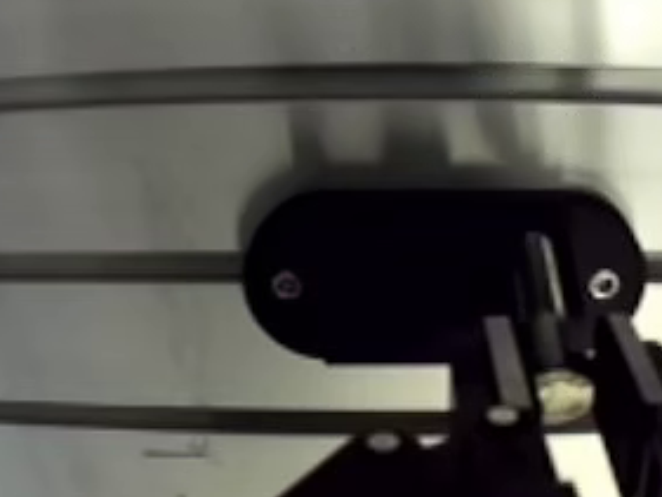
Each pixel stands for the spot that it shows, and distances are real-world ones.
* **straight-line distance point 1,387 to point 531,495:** 0.20 metres.
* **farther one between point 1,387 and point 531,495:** Point 1,387.
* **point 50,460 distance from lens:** 0.28 metres.
